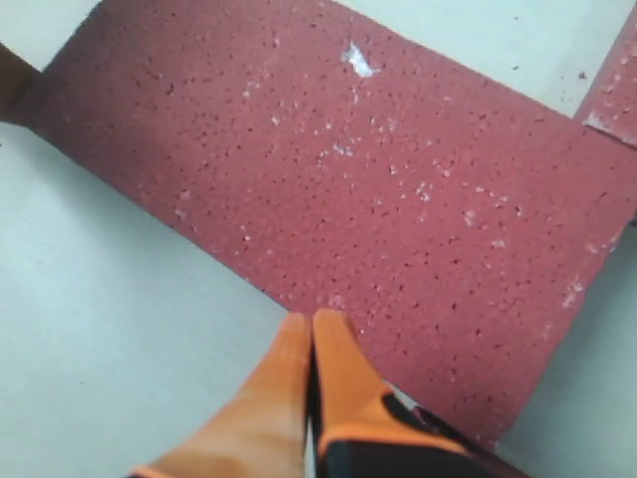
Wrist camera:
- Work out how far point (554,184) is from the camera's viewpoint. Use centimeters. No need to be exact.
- 18 cm.
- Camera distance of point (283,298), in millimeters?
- 185 mm.
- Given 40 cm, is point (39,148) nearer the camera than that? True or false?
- True.
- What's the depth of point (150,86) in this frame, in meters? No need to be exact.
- 0.22 m.
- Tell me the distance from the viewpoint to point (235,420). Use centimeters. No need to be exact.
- 7 cm.
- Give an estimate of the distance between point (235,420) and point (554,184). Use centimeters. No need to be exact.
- 15 cm.
